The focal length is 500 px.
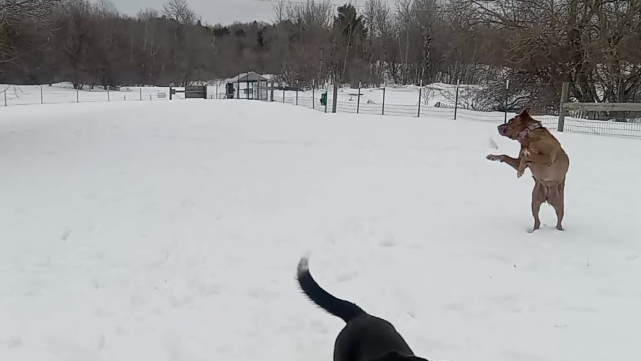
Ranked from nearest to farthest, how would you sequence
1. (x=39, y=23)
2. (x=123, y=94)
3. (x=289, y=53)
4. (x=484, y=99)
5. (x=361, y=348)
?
(x=361, y=348) < (x=39, y=23) < (x=484, y=99) < (x=123, y=94) < (x=289, y=53)

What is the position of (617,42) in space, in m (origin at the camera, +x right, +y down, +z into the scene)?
(11.87, -5.49, 20.22)

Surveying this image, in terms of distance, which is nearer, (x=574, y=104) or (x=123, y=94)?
(x=574, y=104)

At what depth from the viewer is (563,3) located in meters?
21.3

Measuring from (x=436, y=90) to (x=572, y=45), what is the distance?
19.4 meters

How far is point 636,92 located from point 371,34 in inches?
1970

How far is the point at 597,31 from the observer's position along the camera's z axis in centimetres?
2076

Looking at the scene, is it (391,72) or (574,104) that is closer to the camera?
(574,104)

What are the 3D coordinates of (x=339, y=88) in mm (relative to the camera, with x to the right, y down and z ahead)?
(2156, -10354, 56901)

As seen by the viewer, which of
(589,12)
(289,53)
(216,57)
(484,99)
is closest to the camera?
(589,12)

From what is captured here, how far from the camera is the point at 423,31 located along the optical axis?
58.2m

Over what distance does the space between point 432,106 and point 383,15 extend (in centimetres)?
4360

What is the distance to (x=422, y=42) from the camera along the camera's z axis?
59854 millimetres

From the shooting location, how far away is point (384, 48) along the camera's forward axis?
215 feet

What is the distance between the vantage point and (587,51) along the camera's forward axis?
67.7 ft

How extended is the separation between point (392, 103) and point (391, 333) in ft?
109

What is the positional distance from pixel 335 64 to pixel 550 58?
1596 inches

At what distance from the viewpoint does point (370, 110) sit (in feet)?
87.2

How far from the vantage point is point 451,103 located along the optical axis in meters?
32.5

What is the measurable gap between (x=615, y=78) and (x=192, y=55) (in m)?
60.1

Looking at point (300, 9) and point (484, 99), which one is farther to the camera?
point (300, 9)

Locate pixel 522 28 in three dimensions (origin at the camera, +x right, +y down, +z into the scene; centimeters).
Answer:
(879, -662, 2210)

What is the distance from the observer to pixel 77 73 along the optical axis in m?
59.2
